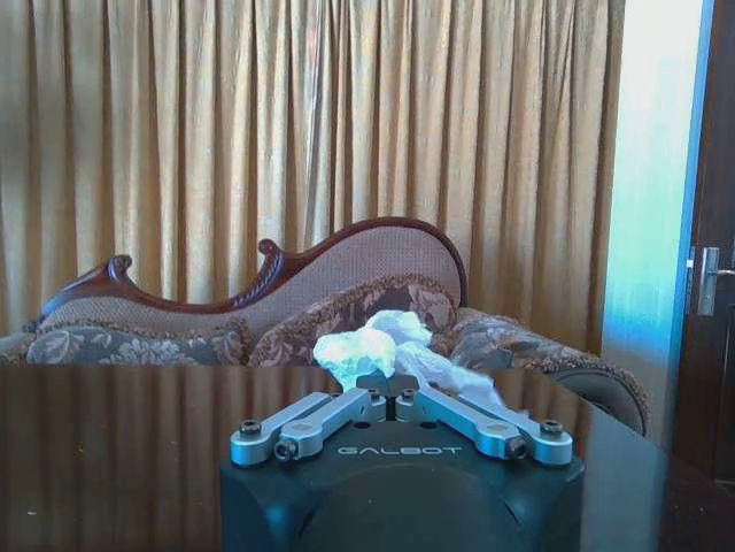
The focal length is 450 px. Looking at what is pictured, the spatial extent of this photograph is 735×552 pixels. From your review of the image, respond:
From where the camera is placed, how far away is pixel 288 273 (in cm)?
178.0

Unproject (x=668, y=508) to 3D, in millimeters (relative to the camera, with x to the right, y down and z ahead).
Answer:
(217, 164, 317)

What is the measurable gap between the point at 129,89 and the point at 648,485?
2.472m

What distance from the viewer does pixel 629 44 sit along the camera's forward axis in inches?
76.24

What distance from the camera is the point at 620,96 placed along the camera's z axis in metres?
1.989

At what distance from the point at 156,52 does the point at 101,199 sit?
0.756 meters

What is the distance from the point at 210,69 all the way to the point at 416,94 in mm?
1025

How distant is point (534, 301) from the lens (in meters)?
2.434

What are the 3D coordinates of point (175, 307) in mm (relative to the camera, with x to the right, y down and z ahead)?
(-723, 112, 1716)

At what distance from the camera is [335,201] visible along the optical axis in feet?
7.552

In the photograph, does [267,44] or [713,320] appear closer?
[713,320]

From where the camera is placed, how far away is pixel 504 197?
241.3 centimetres

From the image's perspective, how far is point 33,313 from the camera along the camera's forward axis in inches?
86.23

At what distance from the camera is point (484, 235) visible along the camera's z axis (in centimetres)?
240.1

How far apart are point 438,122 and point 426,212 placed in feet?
1.525

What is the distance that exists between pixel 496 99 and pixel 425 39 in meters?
0.480

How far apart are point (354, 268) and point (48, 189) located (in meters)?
1.585

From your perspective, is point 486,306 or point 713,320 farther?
point 486,306

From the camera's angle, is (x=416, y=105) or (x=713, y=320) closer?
(x=713, y=320)

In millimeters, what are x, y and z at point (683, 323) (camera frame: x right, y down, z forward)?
(1124, 159, 1566)

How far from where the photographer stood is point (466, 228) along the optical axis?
2.374 meters
